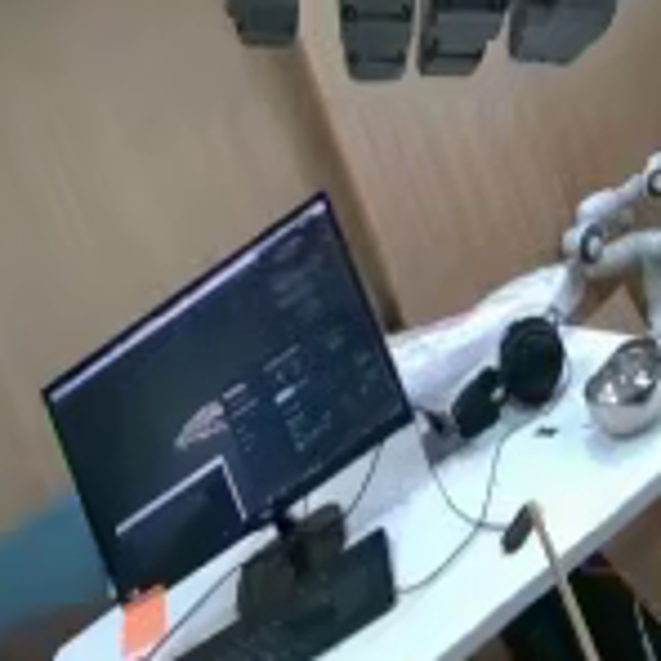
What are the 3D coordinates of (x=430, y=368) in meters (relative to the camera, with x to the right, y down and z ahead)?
(0.179, 0.051, 1.093)

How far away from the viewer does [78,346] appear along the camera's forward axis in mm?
2667

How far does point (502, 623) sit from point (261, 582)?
0.460 meters

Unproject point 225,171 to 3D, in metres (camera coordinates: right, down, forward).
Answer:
(-0.473, -0.540, 2.759)

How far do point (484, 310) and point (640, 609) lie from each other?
0.454 metres

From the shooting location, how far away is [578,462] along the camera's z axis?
82.0cm

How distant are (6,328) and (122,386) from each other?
189.0cm

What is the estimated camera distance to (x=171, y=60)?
271.1 cm

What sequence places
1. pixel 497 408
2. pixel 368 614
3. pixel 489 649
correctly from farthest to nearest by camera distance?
pixel 489 649 > pixel 497 408 > pixel 368 614

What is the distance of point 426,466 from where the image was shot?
3.503 ft

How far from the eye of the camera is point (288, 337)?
1.029 meters

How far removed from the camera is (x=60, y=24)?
2.639m

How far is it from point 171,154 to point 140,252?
1.174 feet

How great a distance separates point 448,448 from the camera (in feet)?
3.516

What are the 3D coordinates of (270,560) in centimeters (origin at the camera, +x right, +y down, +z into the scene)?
(-10.5, 30.1, 107.0)

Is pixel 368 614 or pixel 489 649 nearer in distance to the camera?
pixel 368 614

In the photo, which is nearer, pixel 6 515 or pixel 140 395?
pixel 140 395

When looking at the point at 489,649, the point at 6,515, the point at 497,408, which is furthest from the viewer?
the point at 6,515

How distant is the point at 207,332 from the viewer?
1.034 metres

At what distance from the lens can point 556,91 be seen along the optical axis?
280.5 cm

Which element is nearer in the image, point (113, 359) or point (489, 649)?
point (113, 359)

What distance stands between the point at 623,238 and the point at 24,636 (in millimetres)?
2703

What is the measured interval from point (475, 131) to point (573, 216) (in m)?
0.562
